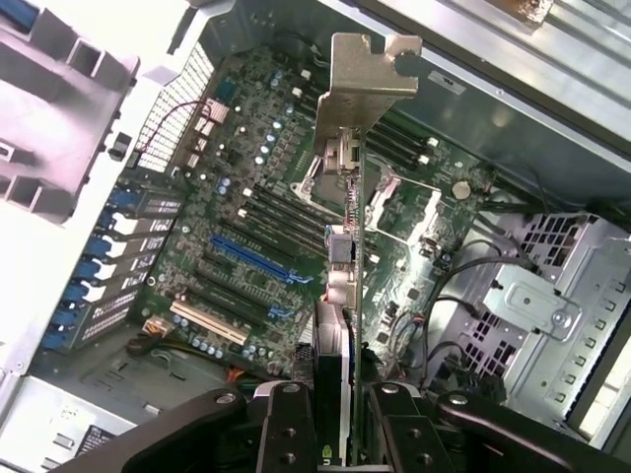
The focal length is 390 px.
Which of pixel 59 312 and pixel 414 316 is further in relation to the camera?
pixel 414 316

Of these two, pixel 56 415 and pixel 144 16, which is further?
pixel 144 16

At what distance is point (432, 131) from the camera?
40.7 cm

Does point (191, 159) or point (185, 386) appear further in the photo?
point (191, 159)

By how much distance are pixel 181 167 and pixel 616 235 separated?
41.5 centimetres

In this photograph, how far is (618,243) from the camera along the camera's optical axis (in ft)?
0.993

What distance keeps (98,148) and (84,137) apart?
1.8 cm

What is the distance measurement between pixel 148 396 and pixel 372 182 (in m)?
0.290

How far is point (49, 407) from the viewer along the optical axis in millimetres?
273

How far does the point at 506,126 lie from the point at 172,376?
0.364m

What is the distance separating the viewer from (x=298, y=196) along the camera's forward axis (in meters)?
0.414

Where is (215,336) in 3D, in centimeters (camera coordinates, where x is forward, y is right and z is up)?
(42.0, -10.7, -10.3)

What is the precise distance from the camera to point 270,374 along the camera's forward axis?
417 mm

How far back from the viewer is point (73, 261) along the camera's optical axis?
10.36 inches

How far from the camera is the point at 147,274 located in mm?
410

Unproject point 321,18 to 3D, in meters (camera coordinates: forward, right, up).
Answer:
(0.287, 0.005, 0.166)

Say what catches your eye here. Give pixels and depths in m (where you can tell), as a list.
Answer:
- motherboard [246, 212]: 0.403 m
- drive cage [537, 296]: 0.346 m
- gpu [348, 236]

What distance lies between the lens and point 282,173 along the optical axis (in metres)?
0.412
